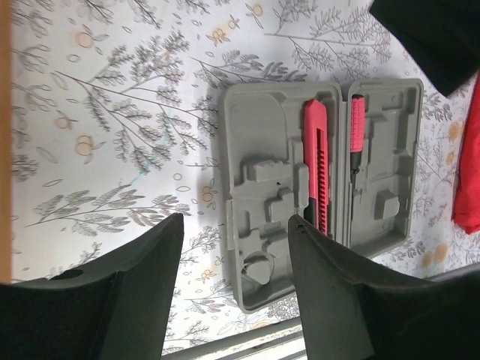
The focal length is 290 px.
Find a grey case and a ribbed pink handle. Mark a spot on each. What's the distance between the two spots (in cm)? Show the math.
Grey case: at (260, 116), depth ~ 25.2 cm
Ribbed pink handle: at (357, 134), depth ~ 28.7 cm
Offset across the image ~ 9.8 cm
Depth offset = 28.7 - 25.2 = 3.5 cm
Straight-line distance = sqrt(offset across the image**2 + depth offset**2) = sqrt(9.8**2 + 3.5**2) = 10.4 cm
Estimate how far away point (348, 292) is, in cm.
6.7
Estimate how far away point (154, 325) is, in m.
0.10
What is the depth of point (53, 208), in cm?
19.4
